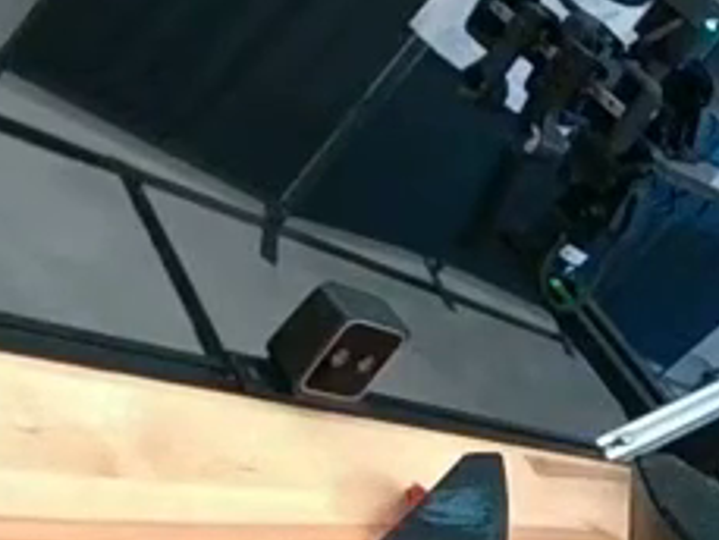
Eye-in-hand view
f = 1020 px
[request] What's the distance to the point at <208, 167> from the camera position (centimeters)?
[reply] approximately 193.0 cm
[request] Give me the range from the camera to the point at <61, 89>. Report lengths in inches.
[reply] approximately 73.1 in
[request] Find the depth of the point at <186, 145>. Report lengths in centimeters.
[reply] approximately 191.2 cm
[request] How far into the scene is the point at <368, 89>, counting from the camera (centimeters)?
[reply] approximately 187.2 cm
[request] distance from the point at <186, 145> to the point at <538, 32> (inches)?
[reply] approximately 47.0 in
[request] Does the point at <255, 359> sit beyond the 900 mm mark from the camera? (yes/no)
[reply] no
